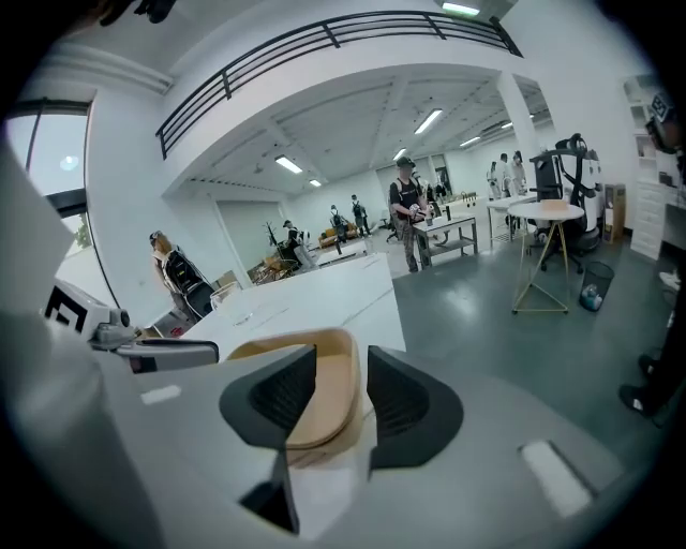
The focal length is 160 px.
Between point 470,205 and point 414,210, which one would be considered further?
point 470,205

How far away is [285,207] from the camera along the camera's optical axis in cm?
511.2

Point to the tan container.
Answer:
(330,406)

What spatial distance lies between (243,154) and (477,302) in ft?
13.480

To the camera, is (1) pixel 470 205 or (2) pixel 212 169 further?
(1) pixel 470 205

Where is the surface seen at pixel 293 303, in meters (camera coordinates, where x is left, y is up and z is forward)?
(0.129, -0.084, 0.396)

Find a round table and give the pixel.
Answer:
(557,211)

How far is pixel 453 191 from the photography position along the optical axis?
14.917 ft

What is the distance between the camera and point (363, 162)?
469.7 centimetres

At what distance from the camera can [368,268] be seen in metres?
0.442

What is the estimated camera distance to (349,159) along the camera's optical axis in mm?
4623

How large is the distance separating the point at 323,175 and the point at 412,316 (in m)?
5.065

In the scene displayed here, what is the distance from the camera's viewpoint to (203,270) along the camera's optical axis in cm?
244.9

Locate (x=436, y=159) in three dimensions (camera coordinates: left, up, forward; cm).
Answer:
(-313.7, 379.2, 442.5)

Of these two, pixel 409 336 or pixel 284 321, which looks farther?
pixel 409 336

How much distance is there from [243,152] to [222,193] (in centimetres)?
138.8

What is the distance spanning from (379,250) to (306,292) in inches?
144.96

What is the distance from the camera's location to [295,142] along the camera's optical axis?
105.10 inches

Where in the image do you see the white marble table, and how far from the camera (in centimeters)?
(323,293), 39.7 centimeters

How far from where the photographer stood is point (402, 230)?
2123 millimetres
